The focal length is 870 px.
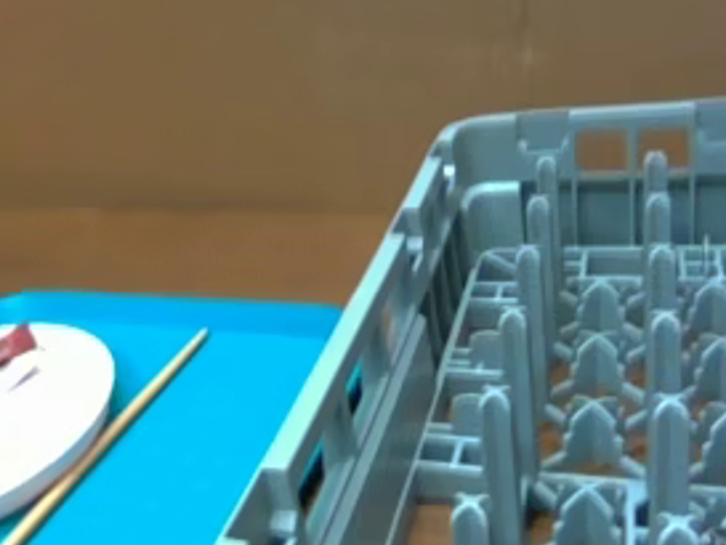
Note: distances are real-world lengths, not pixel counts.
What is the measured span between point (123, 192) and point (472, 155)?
0.392 m

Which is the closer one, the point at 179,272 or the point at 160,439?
the point at 160,439

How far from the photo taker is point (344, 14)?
61.3 centimetres

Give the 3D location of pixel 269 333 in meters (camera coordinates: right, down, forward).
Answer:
(-0.057, 0.037, 0.518)

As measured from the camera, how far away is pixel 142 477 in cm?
41.2

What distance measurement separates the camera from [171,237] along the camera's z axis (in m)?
0.693

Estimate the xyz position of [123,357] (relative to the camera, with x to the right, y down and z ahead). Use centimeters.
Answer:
(-14.7, 5.2, 51.7)

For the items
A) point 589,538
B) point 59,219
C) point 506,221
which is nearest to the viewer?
point 589,538

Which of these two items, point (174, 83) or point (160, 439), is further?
point (174, 83)

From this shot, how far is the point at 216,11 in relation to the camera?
2.128 ft

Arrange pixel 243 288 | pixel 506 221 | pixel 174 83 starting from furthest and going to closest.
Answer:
pixel 174 83 > pixel 243 288 > pixel 506 221

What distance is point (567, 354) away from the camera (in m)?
0.437

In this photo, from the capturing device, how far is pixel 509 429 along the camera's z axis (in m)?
0.287

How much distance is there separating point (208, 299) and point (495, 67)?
0.820ft

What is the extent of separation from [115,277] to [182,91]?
0.555ft

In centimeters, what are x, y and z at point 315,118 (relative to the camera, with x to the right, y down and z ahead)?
(-3.8, -11.9, 66.4)

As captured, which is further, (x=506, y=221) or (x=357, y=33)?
(x=357, y=33)

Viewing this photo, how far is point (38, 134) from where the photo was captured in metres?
0.786

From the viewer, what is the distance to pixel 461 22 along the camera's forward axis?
58.8 centimetres

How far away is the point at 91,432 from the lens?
0.423 metres

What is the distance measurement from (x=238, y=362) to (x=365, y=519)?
0.648 feet

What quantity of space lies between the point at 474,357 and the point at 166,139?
1.311 ft

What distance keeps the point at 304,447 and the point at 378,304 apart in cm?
9.2
